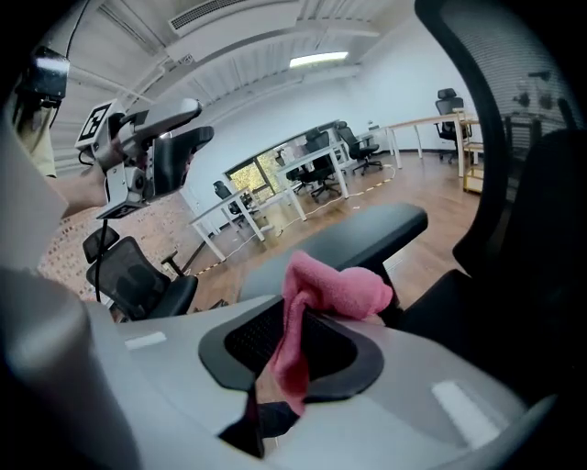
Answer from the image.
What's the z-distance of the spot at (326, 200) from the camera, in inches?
83.6 in
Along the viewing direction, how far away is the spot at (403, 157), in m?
2.354 m
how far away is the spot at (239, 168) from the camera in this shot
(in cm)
350.7 cm
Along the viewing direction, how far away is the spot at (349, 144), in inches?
92.5 in
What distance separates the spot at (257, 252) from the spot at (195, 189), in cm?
308.1 cm
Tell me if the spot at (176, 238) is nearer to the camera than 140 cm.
nope
